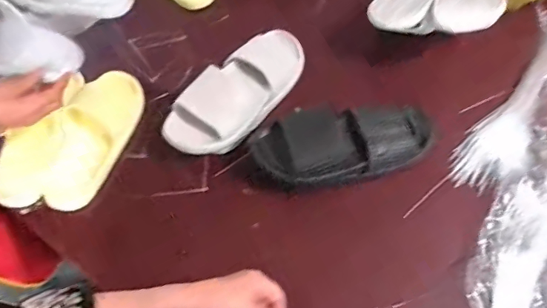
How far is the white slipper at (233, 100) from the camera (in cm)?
77.1
